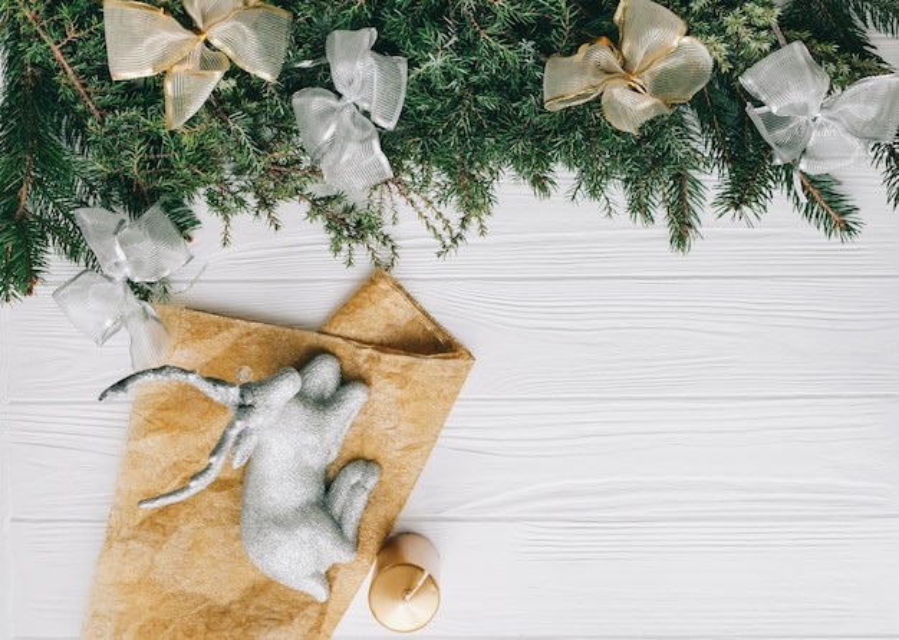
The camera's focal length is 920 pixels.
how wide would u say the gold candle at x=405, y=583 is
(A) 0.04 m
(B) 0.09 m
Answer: (A) 0.04 m
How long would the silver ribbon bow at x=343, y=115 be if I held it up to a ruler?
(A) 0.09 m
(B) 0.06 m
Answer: (A) 0.09 m
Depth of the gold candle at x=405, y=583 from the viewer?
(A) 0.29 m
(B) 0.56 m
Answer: (B) 0.56 m
